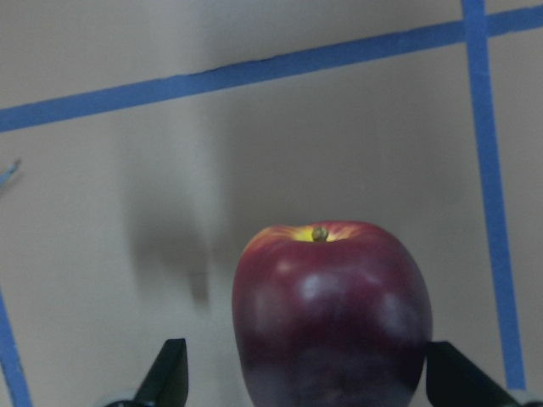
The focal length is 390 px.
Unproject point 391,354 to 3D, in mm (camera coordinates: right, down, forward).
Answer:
(41, 52, 138)

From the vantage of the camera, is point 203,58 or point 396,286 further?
point 203,58

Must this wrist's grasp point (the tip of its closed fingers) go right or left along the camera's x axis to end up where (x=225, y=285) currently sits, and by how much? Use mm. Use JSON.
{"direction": "left", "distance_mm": 35}

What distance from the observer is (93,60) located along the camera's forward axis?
0.559 ft

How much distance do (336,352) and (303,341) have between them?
0.012 meters

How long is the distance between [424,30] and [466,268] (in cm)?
11.3

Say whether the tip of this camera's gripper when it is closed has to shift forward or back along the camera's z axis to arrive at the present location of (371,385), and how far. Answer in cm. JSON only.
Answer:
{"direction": "back", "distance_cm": 2.2}

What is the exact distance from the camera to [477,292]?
19.2 centimetres

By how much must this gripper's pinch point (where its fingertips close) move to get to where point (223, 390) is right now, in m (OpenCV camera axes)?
(-0.037, 0.032, 0.030)

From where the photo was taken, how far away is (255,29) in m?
0.172

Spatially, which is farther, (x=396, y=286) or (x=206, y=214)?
(x=206, y=214)

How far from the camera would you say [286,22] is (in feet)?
0.564

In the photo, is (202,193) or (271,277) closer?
(271,277)

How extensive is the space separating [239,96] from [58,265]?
0.370ft

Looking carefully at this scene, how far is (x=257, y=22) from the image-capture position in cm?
17.1

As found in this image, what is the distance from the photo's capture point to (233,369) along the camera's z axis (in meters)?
0.190

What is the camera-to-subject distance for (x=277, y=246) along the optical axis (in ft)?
0.500

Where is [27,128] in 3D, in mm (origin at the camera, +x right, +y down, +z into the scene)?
(-108, -34, 172)

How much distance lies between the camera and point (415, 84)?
0.586ft

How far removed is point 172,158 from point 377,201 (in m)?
0.096

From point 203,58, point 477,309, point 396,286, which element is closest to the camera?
point 396,286

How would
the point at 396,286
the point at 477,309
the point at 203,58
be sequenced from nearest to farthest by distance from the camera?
the point at 396,286
the point at 203,58
the point at 477,309

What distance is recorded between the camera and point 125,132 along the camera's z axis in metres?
0.174

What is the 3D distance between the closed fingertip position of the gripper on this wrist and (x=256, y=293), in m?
0.034

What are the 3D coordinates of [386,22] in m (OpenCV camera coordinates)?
(0.050, -0.081, 0.174)

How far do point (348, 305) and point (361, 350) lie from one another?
0.016 m

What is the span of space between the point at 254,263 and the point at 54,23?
0.133 metres
